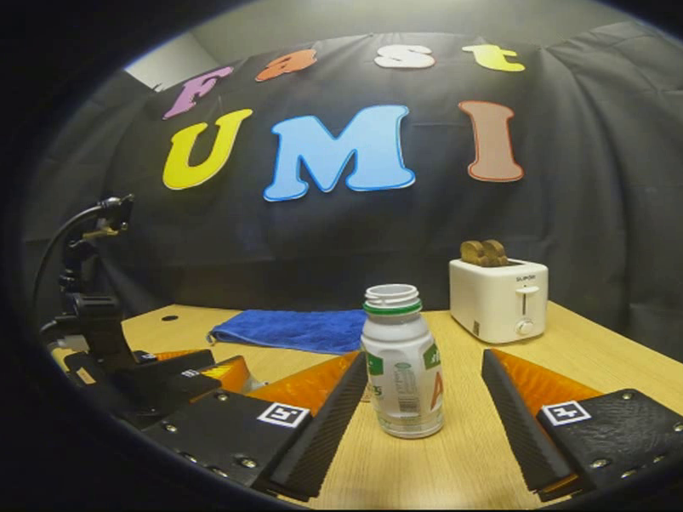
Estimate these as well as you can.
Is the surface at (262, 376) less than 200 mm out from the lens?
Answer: no
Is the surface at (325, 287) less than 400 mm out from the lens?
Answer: no
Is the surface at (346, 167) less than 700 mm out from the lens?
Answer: yes
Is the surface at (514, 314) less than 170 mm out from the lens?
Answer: no
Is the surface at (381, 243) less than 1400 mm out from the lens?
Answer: yes
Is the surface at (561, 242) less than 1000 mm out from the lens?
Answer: yes
